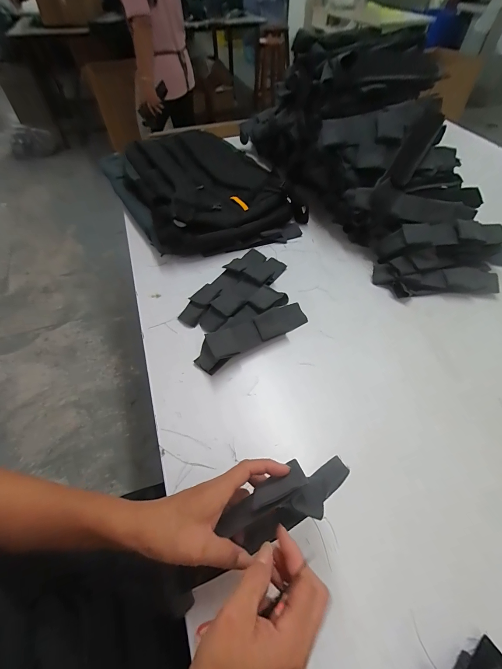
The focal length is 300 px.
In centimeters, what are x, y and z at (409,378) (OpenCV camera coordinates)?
(26.5, 7.4, 50.3)

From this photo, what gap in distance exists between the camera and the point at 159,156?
835 mm

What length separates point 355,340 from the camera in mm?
528

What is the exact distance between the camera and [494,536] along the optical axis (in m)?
0.388

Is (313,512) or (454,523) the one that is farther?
(454,523)

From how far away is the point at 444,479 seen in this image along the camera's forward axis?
441 millimetres

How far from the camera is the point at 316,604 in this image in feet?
0.719

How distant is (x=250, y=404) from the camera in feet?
1.495

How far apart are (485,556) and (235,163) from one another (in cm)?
93.9

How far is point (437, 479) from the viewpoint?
0.444 metres

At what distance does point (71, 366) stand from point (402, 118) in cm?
162.6

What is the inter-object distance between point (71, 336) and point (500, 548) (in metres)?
1.893

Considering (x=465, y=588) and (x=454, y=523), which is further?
(x=454, y=523)

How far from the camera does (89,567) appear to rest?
33.8 centimetres

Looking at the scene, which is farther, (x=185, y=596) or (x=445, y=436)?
(x=445, y=436)

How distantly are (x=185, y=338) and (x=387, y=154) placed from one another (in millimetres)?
524

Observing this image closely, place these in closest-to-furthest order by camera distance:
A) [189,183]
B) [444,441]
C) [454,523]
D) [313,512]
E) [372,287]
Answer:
[313,512] < [454,523] < [444,441] < [372,287] < [189,183]

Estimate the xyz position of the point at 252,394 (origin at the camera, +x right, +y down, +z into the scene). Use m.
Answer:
(0.003, 0.092, 0.463)

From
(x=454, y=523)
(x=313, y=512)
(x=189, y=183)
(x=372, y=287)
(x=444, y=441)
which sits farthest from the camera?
(x=189, y=183)

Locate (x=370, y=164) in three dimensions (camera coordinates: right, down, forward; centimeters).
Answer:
(23.3, -33.1, 58.5)

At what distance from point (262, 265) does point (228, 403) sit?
305 millimetres

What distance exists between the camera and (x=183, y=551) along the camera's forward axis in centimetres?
23.5

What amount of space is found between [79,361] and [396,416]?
152.3 centimetres
